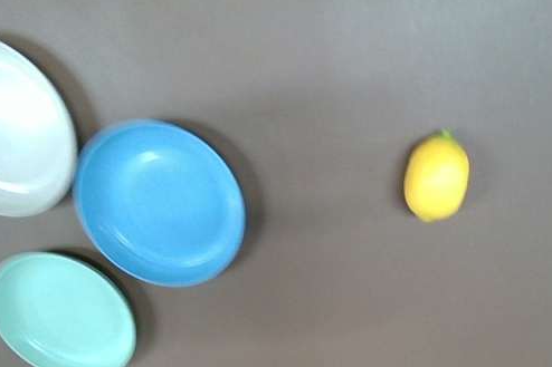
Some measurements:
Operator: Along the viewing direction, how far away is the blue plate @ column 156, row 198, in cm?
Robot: approximately 51.2 cm
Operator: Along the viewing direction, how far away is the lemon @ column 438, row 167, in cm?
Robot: approximately 41.6 cm
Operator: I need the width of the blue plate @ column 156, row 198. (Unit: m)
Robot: approximately 0.205 m
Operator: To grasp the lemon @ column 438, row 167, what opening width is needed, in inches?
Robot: approximately 2.3 in
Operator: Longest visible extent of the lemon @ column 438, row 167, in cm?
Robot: approximately 8.9 cm
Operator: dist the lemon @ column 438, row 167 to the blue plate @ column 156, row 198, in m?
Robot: approximately 0.322 m
